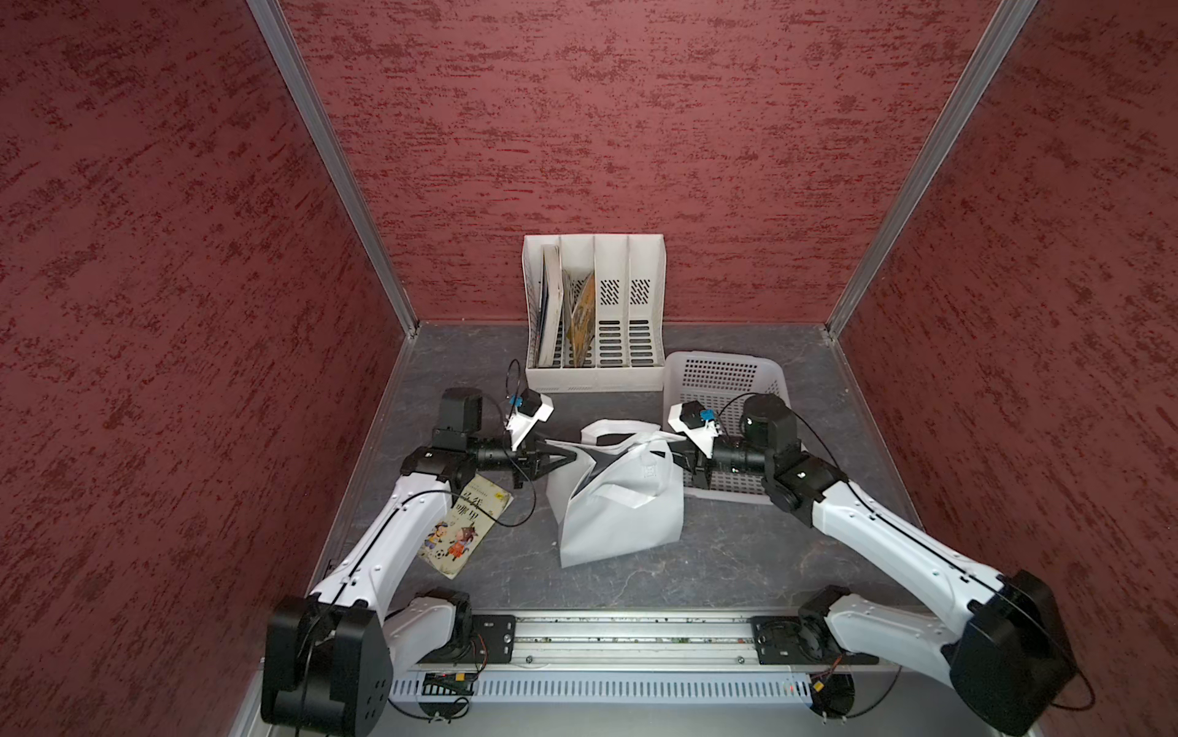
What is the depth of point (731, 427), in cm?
66.8
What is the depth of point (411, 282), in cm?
116.9
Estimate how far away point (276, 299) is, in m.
0.761
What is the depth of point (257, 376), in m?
0.721
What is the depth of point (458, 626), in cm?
66.3
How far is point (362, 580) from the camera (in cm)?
43.8
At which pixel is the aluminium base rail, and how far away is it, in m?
(585, 643), 0.766 m
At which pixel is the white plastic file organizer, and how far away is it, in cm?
(594, 304), 103.8 cm
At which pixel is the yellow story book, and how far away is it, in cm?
(580, 295), 97.0 cm
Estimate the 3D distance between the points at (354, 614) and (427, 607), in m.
0.234
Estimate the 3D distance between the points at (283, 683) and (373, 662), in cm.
7.7
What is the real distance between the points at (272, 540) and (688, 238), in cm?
101.7
